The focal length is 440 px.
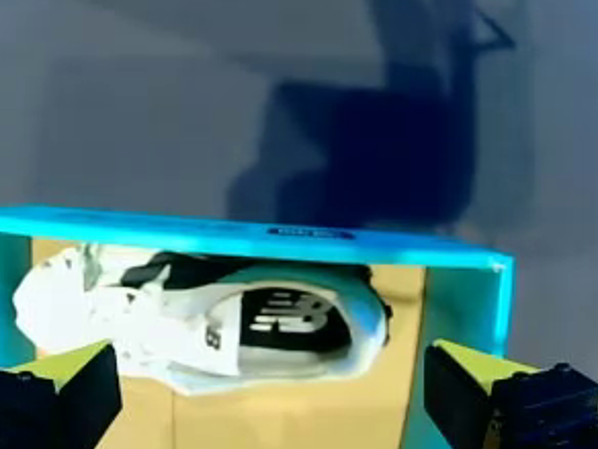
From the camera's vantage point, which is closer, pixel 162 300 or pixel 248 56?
pixel 162 300

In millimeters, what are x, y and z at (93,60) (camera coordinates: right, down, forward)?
(-190, -149, 348)

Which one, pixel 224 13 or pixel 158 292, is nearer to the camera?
pixel 158 292

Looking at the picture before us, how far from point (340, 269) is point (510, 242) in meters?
0.180

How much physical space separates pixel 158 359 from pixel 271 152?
187 millimetres

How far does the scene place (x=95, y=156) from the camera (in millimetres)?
353

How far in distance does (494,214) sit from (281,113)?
0.682ft

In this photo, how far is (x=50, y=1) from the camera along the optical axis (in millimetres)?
343

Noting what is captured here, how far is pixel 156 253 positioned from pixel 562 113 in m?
0.387

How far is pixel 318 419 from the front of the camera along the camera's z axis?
1.192 ft

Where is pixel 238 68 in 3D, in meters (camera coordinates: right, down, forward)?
(-0.051, -0.132, 0.351)

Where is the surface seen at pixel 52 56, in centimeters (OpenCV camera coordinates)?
(-23.8, -15.8, 34.7)

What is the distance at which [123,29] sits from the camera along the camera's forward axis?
34.7cm

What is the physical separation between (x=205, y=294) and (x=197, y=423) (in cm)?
17.9

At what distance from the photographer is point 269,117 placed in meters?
0.353

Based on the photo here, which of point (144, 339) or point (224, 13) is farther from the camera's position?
point (224, 13)

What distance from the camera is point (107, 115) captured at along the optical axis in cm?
35.1

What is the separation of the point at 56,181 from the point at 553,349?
0.507 m

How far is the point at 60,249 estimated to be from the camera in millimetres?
351

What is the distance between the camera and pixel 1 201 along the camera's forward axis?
1.160 feet

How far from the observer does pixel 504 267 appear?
0.722ft
